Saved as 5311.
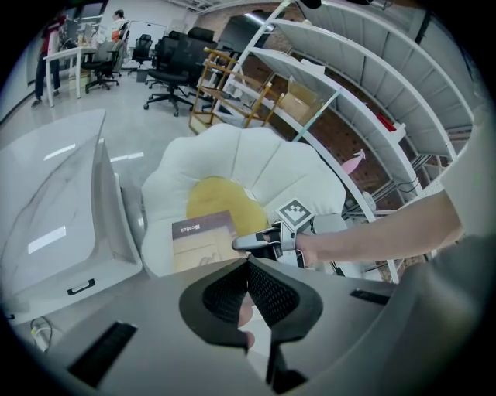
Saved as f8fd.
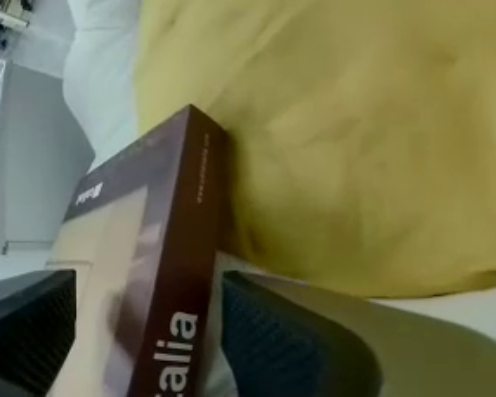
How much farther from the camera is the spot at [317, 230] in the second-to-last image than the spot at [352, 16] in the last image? 300 mm
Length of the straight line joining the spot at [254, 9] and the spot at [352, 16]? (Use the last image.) 59 mm
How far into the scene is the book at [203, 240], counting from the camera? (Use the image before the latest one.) 261 mm
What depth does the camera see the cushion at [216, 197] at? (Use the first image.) 462 mm
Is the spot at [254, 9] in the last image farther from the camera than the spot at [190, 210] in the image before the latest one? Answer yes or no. no
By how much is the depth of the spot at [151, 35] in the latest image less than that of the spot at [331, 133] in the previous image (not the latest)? 884 mm
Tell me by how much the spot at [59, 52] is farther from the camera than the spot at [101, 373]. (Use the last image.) 820 mm
